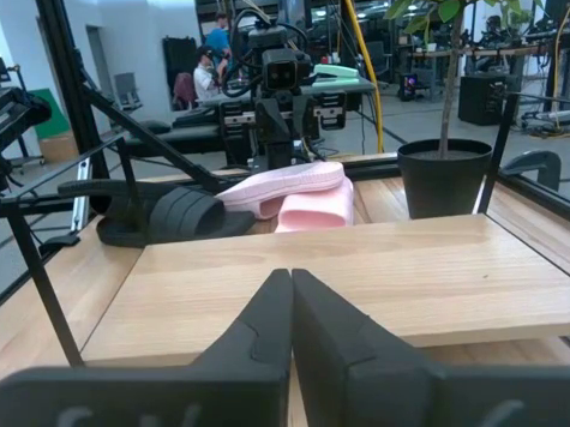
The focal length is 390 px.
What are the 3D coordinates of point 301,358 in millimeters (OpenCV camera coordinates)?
(4, 33, 89)

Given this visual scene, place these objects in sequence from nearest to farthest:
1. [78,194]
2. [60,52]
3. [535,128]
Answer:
[78,194] → [60,52] → [535,128]

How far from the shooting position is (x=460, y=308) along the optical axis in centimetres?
30.9

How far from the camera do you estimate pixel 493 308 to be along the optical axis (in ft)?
1.004

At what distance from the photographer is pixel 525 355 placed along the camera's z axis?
32.3 centimetres

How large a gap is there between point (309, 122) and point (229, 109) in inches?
4.64

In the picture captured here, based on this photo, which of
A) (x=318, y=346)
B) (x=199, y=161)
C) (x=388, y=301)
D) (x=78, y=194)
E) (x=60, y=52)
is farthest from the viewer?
(x=199, y=161)

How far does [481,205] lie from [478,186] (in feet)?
0.225

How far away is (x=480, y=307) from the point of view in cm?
30.8

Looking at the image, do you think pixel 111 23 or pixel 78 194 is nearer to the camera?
pixel 78 194

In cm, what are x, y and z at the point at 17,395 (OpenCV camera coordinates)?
(-2.4, 1.7, 3.3)

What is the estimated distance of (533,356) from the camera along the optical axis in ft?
1.056

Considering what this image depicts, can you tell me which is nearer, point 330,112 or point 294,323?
point 294,323

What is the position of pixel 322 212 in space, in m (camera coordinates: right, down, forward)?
(0.048, -0.001, 0.520)

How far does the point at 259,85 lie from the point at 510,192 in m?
0.429

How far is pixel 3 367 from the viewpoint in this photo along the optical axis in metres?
0.351

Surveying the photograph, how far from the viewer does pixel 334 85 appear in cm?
102.6

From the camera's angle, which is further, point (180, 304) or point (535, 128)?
point (535, 128)

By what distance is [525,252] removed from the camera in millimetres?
379

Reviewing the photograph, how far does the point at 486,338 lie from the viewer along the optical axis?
289mm

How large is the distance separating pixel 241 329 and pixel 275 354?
0.034 feet

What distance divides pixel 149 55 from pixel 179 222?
466.9 cm

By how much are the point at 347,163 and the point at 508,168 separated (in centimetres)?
28.6
